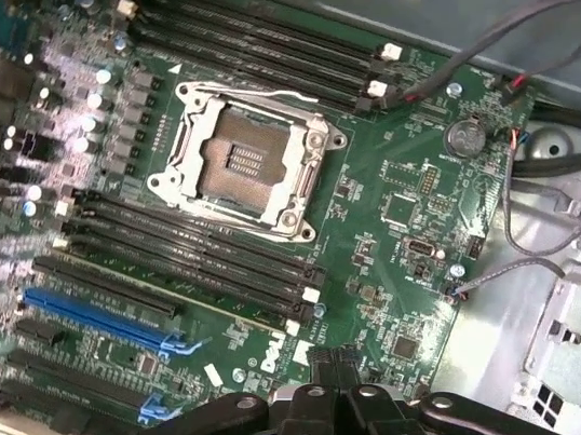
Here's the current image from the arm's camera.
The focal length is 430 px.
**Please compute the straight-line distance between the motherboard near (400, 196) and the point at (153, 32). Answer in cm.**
roughly 17.2 cm

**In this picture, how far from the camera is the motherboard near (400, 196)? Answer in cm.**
roughly 24.2 cm

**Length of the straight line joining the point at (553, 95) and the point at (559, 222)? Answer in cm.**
roughly 7.5 cm

